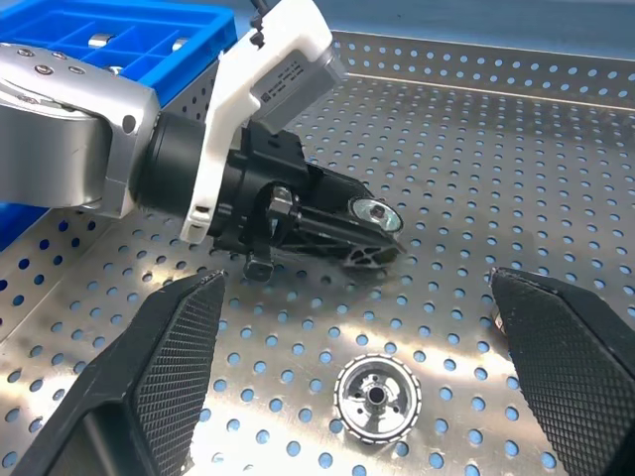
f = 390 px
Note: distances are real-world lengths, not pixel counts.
how far point (x=345, y=41) from point (x=220, y=243)
30.5 cm

Going by depth from the camera, is point (x=321, y=304) the nearer one relative to point (x=421, y=55)?
Yes

Is it point (x=619, y=220) or point (x=345, y=41) that's closer to the camera?
Point (x=619, y=220)

If I'm looking through this camera, how far away is point (x=330, y=371)?
20.8 cm

Distance of point (x=520, y=347) from the lens?
8.9 cm

In this picture, how far from the camera is point (x=220, y=243)?
20.1 cm

